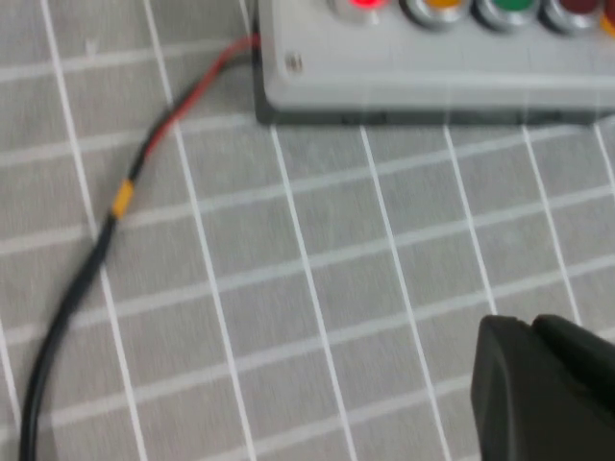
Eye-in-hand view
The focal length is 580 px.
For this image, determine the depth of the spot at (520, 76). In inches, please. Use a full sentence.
In this image, the depth of the spot at (520, 76) is roughly 10.3 inches.
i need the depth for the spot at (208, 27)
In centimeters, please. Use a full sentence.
The depth of the spot at (208, 27) is 30.2 centimeters.
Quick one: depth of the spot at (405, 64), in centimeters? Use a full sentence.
The spot at (405, 64) has a depth from the camera of 25.0 centimeters.
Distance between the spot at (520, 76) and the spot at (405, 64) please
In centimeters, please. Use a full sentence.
The spot at (405, 64) lies at a distance from the spot at (520, 76) of about 5.5 centimeters.
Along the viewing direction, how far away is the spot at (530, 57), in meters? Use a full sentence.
From the lens, the spot at (530, 57) is about 0.263 meters away.
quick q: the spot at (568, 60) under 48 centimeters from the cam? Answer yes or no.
yes
